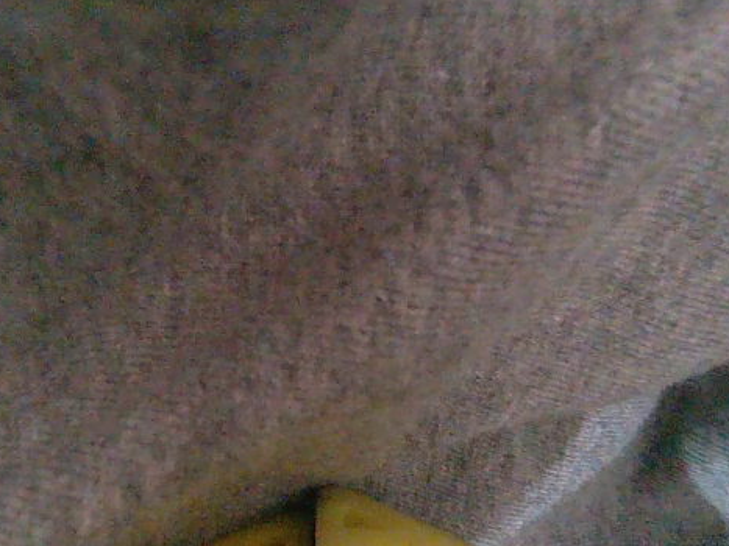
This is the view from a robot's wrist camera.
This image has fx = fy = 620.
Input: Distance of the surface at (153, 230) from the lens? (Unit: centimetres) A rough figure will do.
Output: About 7 cm.
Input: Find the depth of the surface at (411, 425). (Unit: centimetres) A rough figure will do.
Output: About 9 cm.
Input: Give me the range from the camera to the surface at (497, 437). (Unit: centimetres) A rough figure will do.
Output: About 9 cm.
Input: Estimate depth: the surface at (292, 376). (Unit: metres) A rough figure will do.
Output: About 0.07 m.
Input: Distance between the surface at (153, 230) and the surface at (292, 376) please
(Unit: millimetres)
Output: About 23 mm.
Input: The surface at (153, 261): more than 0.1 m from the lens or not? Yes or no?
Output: No.
